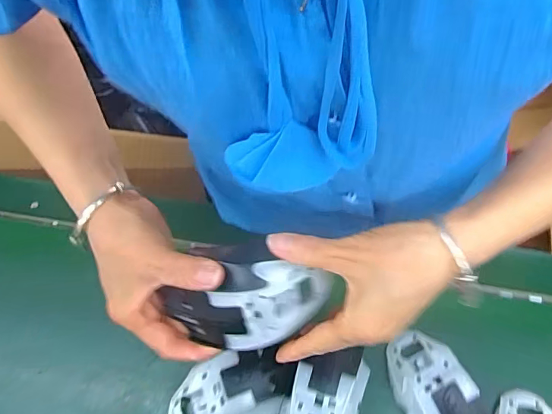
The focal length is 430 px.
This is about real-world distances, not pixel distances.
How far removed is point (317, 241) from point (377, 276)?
1.70 inches

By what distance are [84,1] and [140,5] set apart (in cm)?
2.3

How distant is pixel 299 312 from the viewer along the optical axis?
0.986 ft

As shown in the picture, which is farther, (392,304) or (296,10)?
(392,304)

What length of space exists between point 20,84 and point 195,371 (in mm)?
273

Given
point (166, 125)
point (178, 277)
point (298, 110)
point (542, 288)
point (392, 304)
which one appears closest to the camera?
point (298, 110)

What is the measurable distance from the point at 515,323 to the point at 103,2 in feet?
2.437

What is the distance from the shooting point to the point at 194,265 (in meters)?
0.284

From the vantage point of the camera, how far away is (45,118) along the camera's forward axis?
322 millimetres

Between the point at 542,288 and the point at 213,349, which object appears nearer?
the point at 213,349

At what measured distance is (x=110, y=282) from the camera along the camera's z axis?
1.009 ft

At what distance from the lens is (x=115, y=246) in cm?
29.7

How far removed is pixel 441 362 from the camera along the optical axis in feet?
1.241

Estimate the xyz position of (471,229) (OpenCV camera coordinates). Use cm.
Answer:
(11.4, 1.3, 24.0)

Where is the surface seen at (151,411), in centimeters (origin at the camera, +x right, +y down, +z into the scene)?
(-11.3, 18.9, 42.2)

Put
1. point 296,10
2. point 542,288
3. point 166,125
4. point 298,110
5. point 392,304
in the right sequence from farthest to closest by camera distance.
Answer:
point 166,125 > point 542,288 > point 392,304 > point 298,110 > point 296,10

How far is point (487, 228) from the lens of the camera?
0.239m

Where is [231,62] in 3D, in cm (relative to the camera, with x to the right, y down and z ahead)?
(-1.8, -5.9, 17.7)

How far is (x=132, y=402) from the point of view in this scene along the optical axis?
1.400 feet

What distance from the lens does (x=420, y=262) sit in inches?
9.54

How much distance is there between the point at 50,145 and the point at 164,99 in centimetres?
15.3

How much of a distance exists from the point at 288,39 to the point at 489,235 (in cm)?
16.2

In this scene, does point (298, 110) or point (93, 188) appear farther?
point (93, 188)
